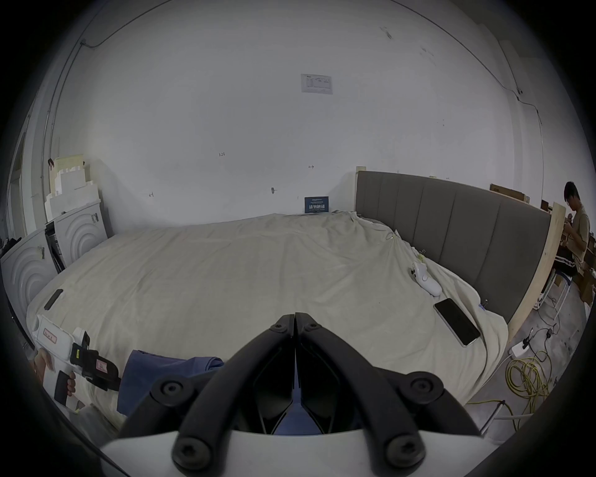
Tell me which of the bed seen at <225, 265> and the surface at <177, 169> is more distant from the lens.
surface at <177, 169>
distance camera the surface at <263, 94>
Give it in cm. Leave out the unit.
91.9
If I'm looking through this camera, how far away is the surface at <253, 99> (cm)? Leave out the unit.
92.6
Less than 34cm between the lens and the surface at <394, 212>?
no
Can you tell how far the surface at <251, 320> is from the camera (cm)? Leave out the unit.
37.0
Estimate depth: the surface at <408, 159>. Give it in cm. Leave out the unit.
121.3
